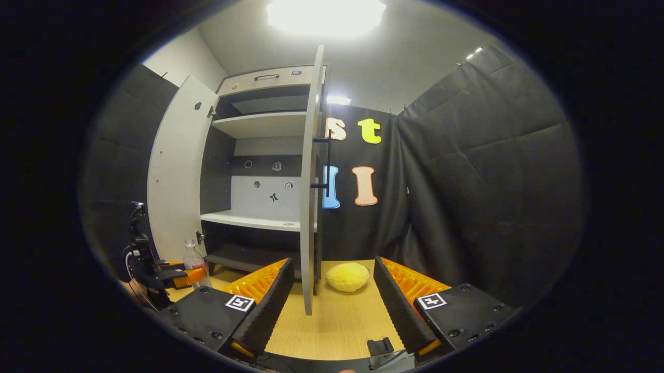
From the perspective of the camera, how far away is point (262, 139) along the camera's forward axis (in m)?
0.81

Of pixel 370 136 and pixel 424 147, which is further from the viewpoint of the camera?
pixel 370 136

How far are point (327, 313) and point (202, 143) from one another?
2.951 ft

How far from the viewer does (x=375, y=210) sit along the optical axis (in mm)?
1170

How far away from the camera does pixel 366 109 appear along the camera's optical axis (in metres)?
1.32

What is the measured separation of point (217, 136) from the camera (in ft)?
2.00

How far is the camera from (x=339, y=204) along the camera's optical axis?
1072 mm

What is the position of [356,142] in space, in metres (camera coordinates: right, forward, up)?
(0.187, 1.217, 0.414)

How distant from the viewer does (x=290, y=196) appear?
0.82 meters

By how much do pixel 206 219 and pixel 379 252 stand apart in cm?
114.9

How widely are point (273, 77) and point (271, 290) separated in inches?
32.04

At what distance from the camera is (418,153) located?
1.04 metres

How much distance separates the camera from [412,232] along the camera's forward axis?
3.529 ft

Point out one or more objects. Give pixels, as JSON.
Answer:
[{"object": "slim black bar handle", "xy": [327, 161]}]

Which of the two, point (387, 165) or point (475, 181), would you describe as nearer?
point (475, 181)

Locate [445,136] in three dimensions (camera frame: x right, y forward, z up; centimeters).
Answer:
(66.9, 76.3, 35.9)

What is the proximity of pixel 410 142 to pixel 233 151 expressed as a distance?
1.23 meters

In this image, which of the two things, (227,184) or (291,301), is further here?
(227,184)
